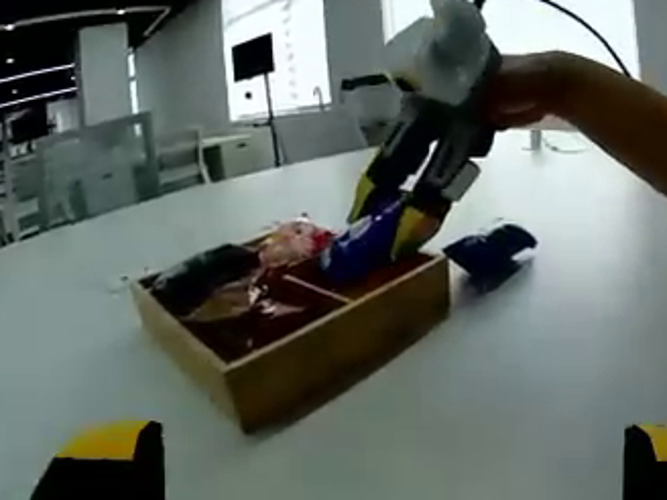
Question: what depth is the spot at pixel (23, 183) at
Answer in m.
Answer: Approximately 2.278m

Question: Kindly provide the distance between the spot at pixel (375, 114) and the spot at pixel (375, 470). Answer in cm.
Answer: Approximately 246.1cm

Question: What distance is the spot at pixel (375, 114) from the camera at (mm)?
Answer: Approximately 2467mm

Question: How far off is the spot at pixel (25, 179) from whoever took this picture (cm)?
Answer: Approximately 230.0cm

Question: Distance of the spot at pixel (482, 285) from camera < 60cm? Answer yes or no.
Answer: Yes

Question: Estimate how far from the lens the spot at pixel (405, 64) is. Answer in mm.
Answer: Approximately 273mm

